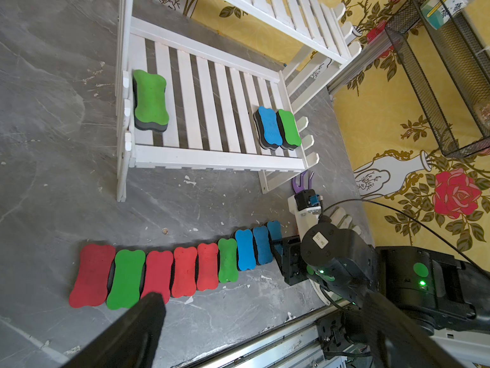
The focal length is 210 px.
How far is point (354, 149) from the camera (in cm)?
85.0
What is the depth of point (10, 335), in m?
0.24
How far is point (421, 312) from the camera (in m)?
0.23
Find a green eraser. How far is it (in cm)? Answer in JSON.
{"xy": [152, 118], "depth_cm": 25.1}
